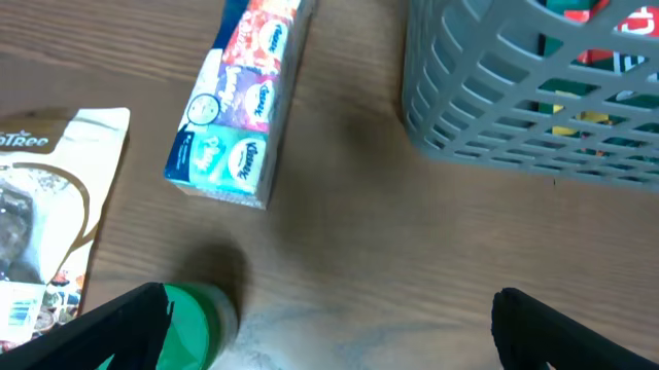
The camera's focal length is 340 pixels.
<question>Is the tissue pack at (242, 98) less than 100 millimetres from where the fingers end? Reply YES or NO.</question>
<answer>NO</answer>
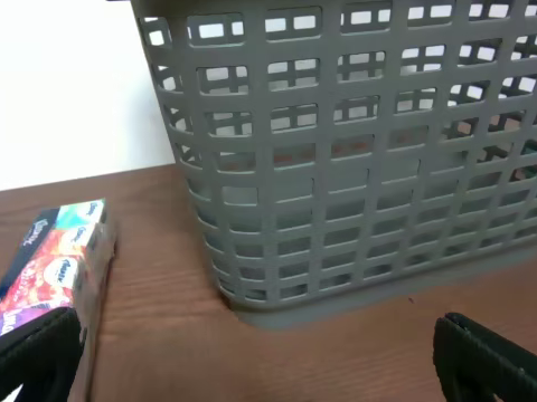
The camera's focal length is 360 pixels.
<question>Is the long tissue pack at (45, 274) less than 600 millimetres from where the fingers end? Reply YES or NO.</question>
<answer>YES</answer>
